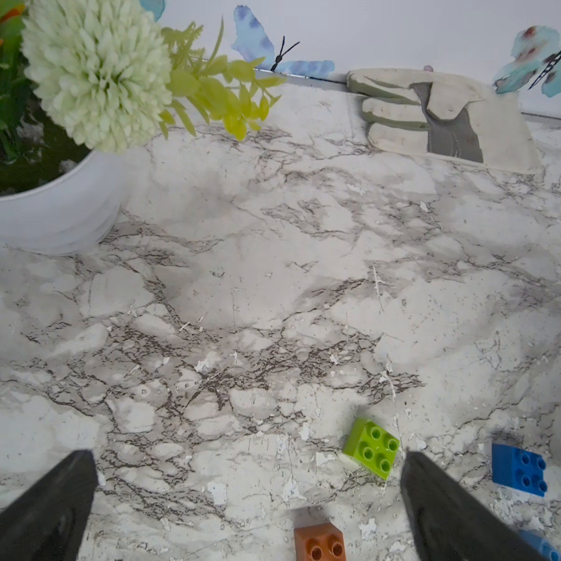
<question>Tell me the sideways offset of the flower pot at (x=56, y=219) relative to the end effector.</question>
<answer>left 11.2 centimetres</answer>
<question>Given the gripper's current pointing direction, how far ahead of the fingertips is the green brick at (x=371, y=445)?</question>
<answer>10.7 centimetres</answer>
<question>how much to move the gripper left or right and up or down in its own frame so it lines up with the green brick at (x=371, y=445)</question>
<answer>right 10.1 centimetres, down 13.0 centimetres</answer>
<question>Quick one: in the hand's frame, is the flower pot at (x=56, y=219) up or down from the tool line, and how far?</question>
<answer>up 3.6 centimetres</answer>
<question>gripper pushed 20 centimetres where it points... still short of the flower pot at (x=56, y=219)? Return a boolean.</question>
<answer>false</answer>
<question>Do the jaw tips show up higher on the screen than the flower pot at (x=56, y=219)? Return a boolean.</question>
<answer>false</answer>
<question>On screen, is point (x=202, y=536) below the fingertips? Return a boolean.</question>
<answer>true</answer>
